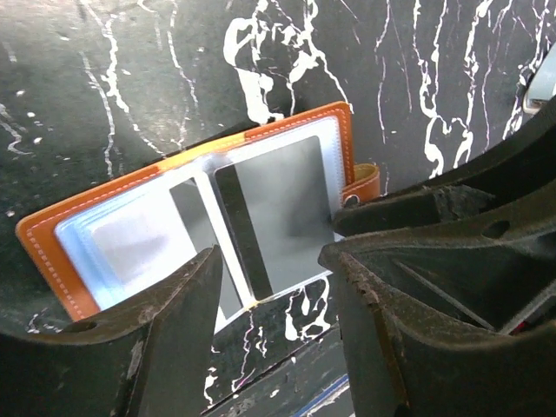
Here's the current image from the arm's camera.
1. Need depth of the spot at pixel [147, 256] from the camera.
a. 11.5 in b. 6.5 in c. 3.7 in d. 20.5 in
b. 6.5 in
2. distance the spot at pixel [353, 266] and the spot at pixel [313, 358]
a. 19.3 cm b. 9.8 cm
a. 19.3 cm
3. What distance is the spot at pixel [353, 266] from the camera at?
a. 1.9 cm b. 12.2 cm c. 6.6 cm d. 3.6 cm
b. 12.2 cm
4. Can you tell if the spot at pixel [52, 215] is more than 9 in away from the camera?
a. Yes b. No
b. No
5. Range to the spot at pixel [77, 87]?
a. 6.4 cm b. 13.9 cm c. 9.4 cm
b. 13.9 cm
